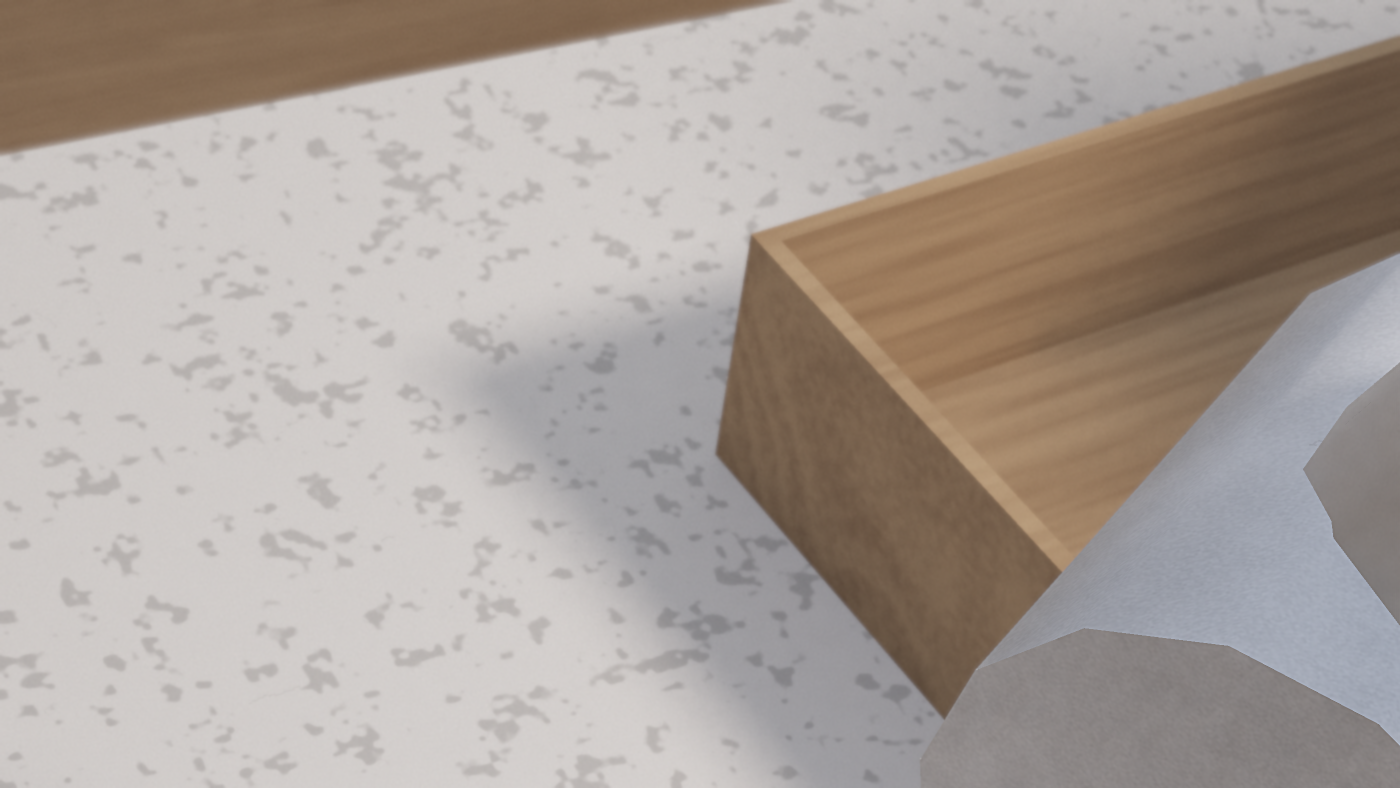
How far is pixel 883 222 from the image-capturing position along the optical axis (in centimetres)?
81.5

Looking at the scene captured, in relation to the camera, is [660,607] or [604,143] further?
[604,143]

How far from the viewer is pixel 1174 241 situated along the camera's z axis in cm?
87.4

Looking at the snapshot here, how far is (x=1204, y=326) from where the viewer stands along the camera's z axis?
88.6cm

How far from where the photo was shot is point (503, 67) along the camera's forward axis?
93.1 cm

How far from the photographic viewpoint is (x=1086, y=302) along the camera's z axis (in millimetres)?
870

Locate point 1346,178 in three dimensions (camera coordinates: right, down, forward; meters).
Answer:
(0.143, -0.048, 0.895)

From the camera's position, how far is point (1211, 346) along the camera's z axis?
0.88m

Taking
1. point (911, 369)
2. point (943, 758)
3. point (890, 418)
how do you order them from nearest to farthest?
point (943, 758), point (890, 418), point (911, 369)

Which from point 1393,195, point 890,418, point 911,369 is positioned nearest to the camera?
point 890,418

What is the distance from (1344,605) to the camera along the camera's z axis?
0.51 m

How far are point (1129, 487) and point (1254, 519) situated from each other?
31.7 cm

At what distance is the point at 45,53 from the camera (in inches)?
95.54

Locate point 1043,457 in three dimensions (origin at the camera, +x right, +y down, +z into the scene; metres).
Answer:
(0.072, 0.013, 0.847)

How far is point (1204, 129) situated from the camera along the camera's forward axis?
2.803 feet

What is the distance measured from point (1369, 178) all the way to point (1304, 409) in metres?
0.36

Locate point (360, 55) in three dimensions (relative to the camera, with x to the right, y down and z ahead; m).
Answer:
(-0.206, -0.206, 2.462)

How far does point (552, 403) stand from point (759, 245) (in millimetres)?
70

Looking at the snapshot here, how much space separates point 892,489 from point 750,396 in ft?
0.16

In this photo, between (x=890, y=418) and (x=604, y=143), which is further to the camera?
(x=604, y=143)

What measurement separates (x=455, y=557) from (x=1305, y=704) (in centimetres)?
33.2

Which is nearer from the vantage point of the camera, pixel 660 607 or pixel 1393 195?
pixel 660 607

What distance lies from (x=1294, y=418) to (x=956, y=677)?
24.1 cm
